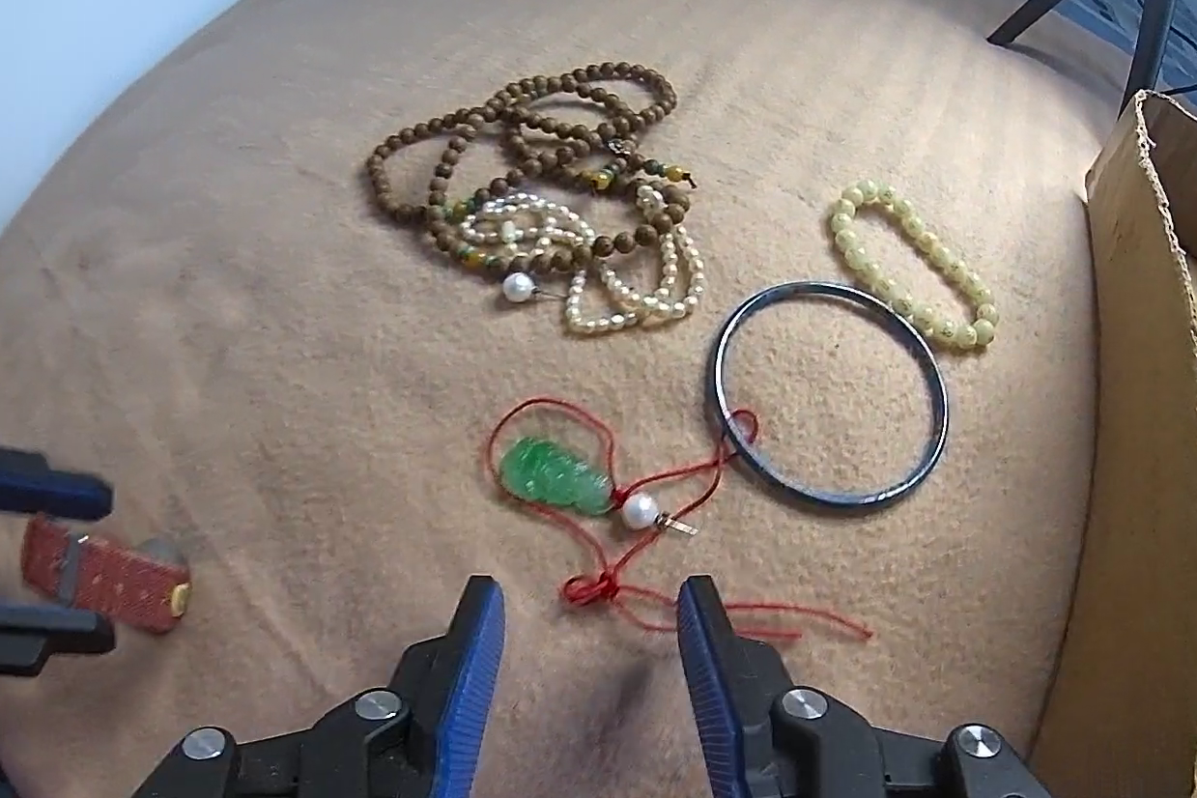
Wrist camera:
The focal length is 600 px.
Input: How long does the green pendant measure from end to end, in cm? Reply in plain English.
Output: Around 3.1 cm long.
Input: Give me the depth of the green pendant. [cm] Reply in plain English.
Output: It's roughly 15.3 cm from the lens.
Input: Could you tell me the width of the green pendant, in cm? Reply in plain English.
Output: That'd be about 1.6 cm.
